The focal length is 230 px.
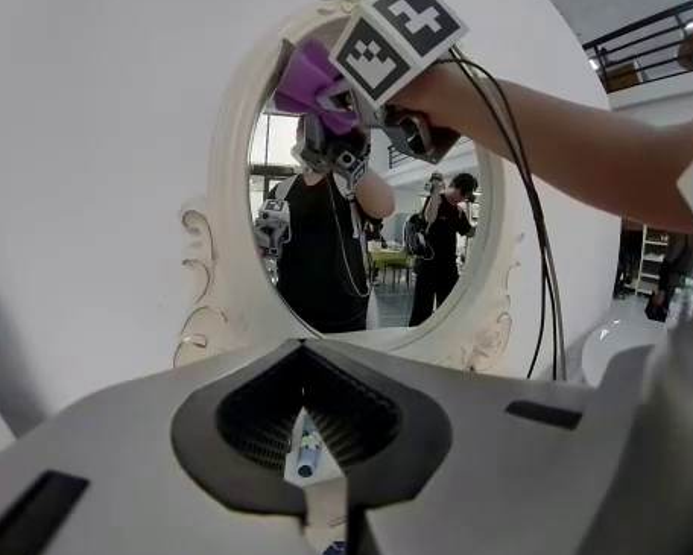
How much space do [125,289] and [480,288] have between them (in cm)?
58.4

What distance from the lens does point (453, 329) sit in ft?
1.401

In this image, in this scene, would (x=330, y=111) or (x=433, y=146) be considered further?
(x=330, y=111)

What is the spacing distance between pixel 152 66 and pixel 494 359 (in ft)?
2.660

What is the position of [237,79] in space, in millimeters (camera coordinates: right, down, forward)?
(-129, -247, 199)

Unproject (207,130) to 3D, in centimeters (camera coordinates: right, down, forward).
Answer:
(-16.5, -17.7, 20.7)

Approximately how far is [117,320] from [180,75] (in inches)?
13.93

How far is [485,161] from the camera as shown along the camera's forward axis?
1.343 ft

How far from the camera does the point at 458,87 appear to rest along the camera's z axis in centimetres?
16.1

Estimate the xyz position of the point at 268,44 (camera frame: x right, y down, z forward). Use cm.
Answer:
(-9.1, -30.8, 19.7)

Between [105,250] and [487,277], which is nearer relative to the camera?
[105,250]

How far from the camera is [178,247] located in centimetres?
23.4

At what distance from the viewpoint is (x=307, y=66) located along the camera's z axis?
20.5 centimetres

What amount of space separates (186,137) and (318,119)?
0.188m

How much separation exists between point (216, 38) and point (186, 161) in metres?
0.186

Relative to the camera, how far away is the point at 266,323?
11.52 inches

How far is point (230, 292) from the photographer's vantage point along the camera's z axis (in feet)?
0.887

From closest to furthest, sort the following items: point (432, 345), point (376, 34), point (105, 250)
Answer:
point (376, 34) < point (105, 250) < point (432, 345)

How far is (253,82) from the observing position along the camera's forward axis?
207 millimetres

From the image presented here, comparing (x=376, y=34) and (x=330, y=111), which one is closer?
(x=376, y=34)

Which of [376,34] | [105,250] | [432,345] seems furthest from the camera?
[432,345]

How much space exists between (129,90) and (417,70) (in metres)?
0.348

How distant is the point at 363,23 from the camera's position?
0.100m
